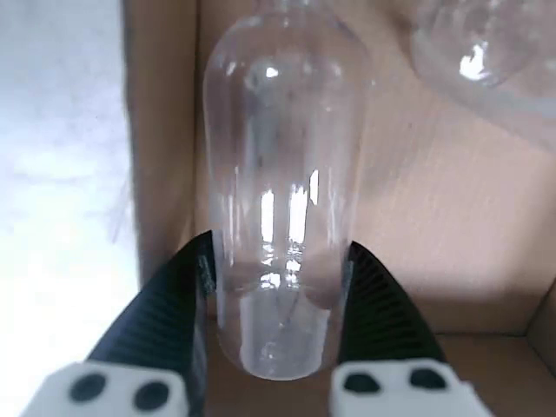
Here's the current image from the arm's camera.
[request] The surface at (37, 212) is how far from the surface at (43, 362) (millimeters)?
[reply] about 78 mm
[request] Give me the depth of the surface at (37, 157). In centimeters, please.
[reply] about 13.2 cm
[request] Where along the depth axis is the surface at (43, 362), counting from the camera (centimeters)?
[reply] about 17.4 cm
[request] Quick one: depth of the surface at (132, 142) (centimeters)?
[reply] about 13.2 cm
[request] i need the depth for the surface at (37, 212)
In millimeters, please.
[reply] about 140 mm
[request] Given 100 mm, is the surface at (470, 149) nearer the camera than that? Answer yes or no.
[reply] no
